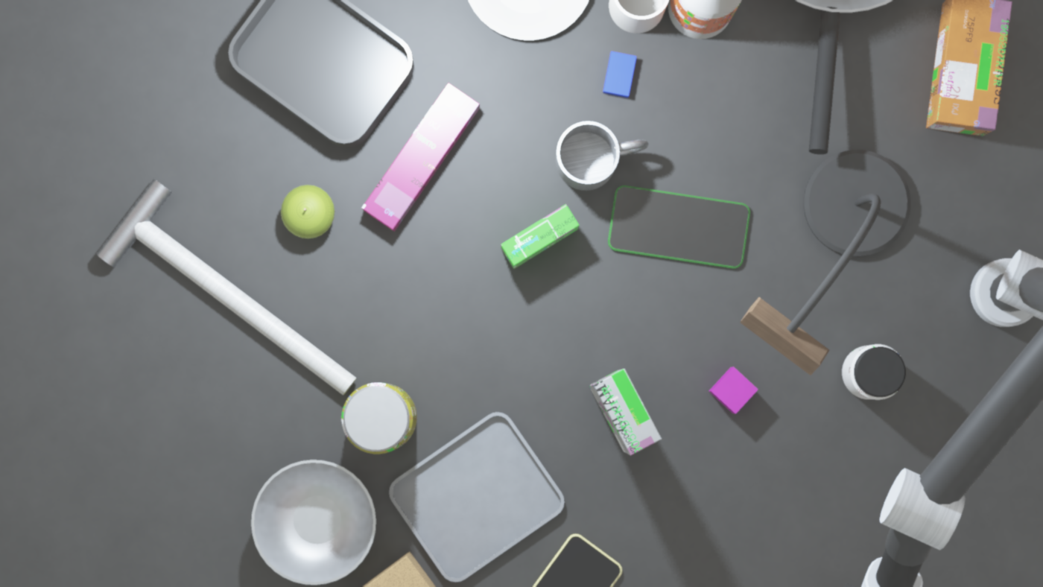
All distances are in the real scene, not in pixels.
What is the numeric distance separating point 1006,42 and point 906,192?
0.675ft

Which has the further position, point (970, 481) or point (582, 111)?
point (582, 111)

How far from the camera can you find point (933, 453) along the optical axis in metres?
2.76

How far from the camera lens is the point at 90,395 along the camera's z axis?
276.1 cm

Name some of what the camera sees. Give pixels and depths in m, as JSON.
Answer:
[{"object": "box", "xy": [969, 65], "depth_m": 2.708}]

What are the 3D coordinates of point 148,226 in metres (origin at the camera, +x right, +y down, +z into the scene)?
(-0.431, -0.077, 2.746)

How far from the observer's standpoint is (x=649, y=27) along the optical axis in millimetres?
2751

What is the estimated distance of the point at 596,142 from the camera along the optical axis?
2.77m

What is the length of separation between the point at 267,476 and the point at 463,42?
55.6 cm

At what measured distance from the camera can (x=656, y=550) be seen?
108.46 inches

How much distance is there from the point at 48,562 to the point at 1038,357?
1.17 metres

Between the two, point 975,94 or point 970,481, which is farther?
point 975,94

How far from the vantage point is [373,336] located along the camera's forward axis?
2764 mm

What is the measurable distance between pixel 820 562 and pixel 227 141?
84.8cm

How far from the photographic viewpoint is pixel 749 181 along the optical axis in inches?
109.17

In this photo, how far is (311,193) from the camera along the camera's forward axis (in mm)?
2720

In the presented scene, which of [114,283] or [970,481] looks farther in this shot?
[114,283]

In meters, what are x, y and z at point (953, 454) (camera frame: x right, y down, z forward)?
(0.425, 0.158, 2.331)
